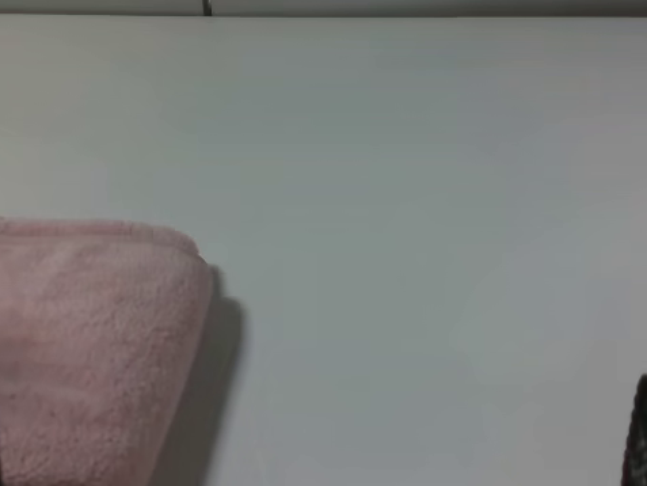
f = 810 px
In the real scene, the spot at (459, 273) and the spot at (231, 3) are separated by 36.3 centimeters, point to point.
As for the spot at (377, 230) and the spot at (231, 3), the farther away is the spot at (231, 3).
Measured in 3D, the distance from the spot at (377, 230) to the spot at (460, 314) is 7.6 centimeters.
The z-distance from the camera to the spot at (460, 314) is 45.5 centimeters.
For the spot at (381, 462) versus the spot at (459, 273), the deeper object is the spot at (459, 273).
